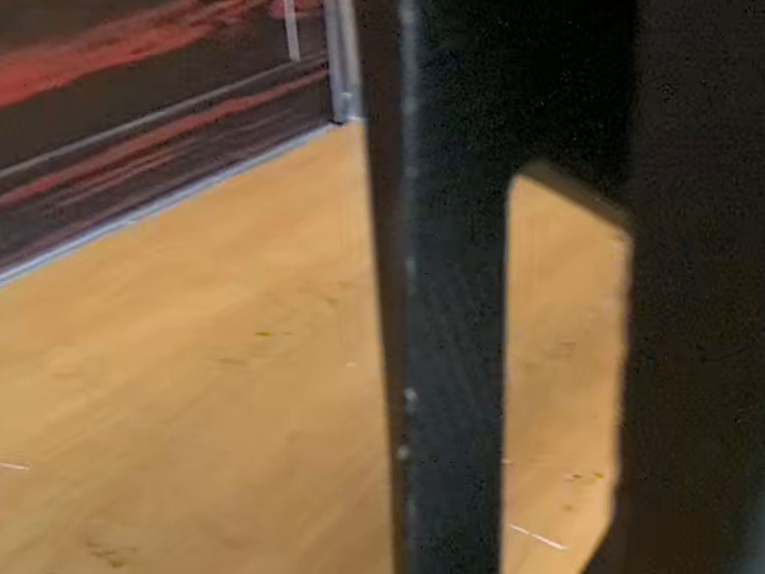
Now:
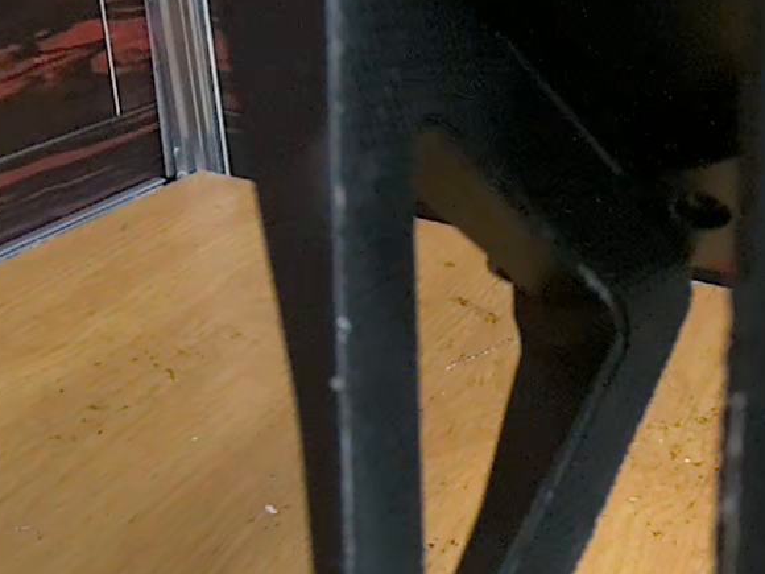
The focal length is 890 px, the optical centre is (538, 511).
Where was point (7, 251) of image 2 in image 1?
[189, 191]
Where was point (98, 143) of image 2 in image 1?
[275, 87]
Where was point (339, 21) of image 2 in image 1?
moved
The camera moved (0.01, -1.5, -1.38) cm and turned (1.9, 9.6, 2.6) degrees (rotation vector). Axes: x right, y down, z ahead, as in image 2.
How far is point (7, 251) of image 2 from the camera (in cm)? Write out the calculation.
Match in image 1: (189, 191)
Lens distortion: small, but non-square pixels can throw off triangulation
Depth by eye: about 62.0 cm
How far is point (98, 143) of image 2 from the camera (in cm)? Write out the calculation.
Match in image 1: (275, 87)
Lens distortion: small, but non-square pixels can throw off triangulation
Depth by eye: about 68.5 cm
